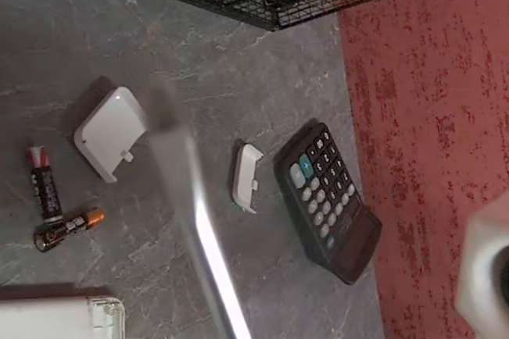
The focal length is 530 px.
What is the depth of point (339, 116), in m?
0.68
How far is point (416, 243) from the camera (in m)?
0.76
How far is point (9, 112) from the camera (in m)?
0.29
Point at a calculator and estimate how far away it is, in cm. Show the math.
Location: (338, 226)
Opposite edges: (289, 141), (362, 271)
Size in the image = √((362 - 289)² + (271 - 141)²) = 149 px
Physical size ≈ 15.5 cm
Distance = focal length × physical size / size in the image = 530 × 15.5 / 149 = 55.1 cm
